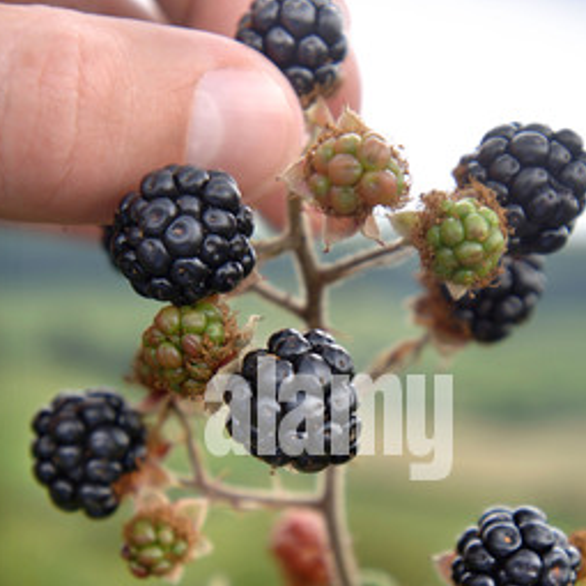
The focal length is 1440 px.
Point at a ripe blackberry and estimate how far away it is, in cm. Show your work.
Location: (182, 235)
Endpoints: (111, 258), (251, 212)
Size in pixels = sqrt((251 - 111)**2 + (258 - 212)**2) = 147 px
True size ~ 1.7 cm
Distance = focal length * true size / size in pixels = 1440 * 1.7 / 147 = 16.7 cm
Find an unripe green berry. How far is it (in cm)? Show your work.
Location: (355, 171)
Endpoints: (309, 150), (405, 196)
Size in pixels = sqrt((405 - 309)**2 + (196 - 150)**2) = 106 px
True size ~ 1.3 cm
Distance = focal length * true size / size in pixels = 1440 * 1.3 / 106 = 17.7 cm
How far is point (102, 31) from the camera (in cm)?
18.3
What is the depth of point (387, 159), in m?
0.17
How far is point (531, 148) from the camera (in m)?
0.18
